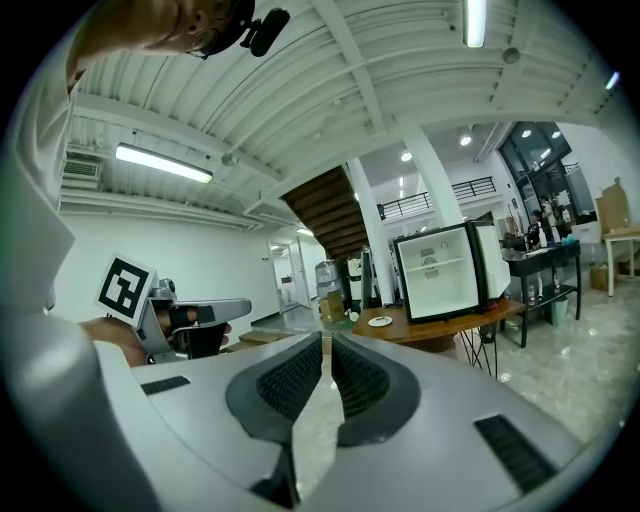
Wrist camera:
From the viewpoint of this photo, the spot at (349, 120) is 6.6 ft away.
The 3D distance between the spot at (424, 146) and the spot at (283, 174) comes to 9.3 ft.
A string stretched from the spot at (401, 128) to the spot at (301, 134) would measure 5.8 ft.
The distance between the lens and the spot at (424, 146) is 6.0 ft.
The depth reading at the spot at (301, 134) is 7.2 ft.
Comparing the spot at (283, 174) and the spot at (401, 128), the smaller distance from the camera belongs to the spot at (401, 128).
